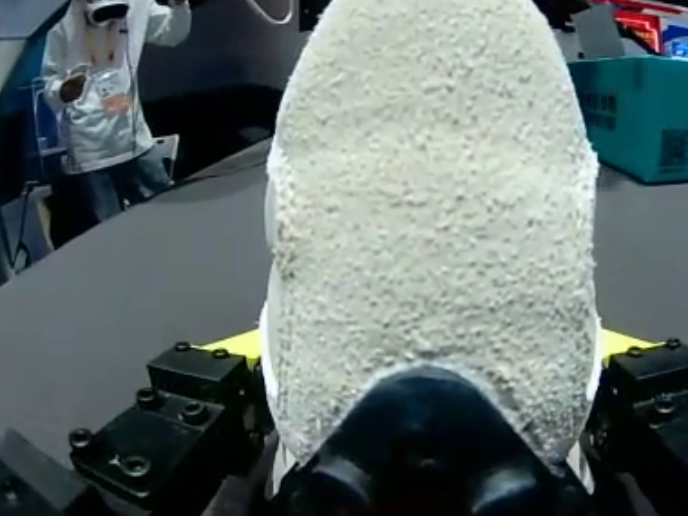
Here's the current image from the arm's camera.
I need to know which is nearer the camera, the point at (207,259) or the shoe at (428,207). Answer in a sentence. The shoe at (428,207) is the nearer one.
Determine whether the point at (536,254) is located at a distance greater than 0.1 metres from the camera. no
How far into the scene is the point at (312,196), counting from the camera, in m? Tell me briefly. Roughly 0.067 metres from the viewpoint.
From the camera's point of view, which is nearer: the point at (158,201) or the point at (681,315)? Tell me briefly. Looks like the point at (681,315).
